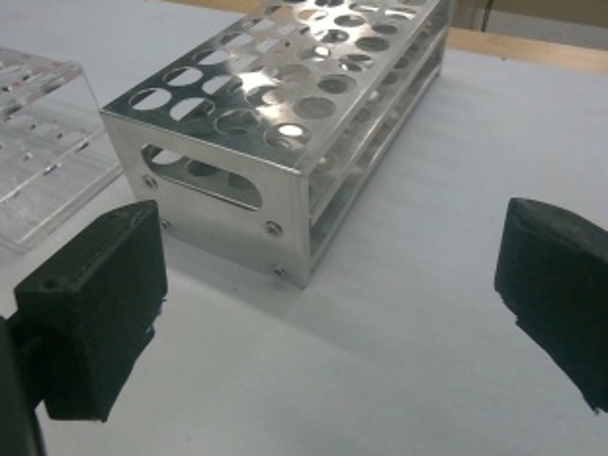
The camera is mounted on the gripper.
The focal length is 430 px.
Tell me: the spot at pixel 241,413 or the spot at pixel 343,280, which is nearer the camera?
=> It looks like the spot at pixel 241,413 is nearer.
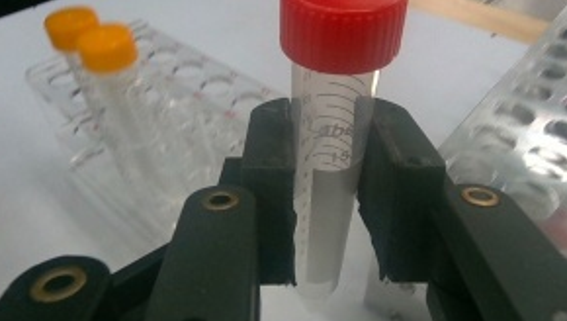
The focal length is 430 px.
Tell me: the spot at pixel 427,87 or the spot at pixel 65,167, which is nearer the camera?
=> It looks like the spot at pixel 65,167 is nearer.
